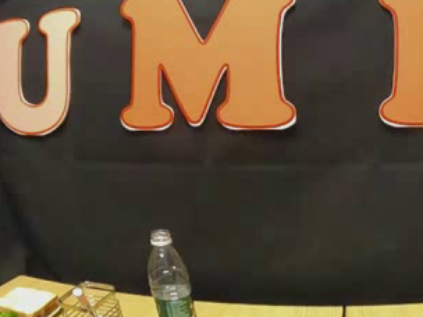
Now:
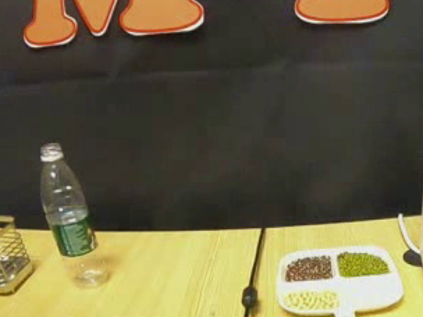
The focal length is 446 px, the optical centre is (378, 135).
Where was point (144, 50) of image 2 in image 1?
[238, 142]
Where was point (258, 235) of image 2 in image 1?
[340, 313]
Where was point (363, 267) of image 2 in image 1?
out of view
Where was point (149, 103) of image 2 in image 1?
[243, 190]
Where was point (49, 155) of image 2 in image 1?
[158, 239]
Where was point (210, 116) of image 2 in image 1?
[301, 204]
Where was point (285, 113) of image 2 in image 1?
[370, 204]
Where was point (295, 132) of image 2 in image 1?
[378, 221]
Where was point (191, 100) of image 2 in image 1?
[283, 189]
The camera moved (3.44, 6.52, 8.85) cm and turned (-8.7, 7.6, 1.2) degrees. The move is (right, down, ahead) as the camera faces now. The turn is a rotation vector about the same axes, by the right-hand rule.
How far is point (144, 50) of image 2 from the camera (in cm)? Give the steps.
Match in image 1: (238, 142)
Lens distortion: too large to triangulate
Depth ≈ 68.5 cm
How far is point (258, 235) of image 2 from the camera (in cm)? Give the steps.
Match in image 1: (340, 313)
Lens distortion: too large to triangulate
Depth ≈ 70.2 cm
